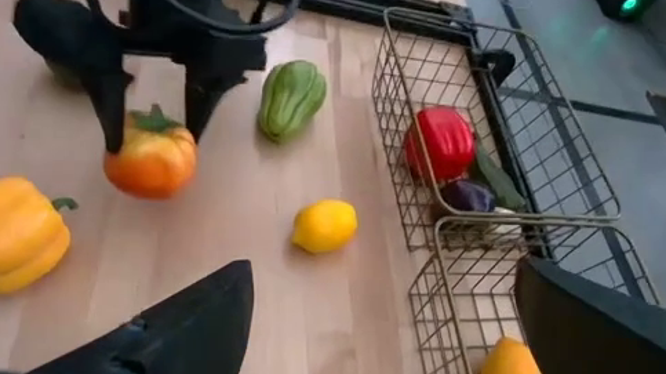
A tray lid slides in from the camera's right side. Which is hidden first: the lemon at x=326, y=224 or the red pepper at x=447, y=134? The red pepper.
Sweeping across the picture rightward, which of the lemon or the red pepper at x=447, y=134 gets touched last? The red pepper.
Scrolling through this picture from its upper end, which of the red pepper at x=447, y=134 or the lemon do you come across first? The red pepper.
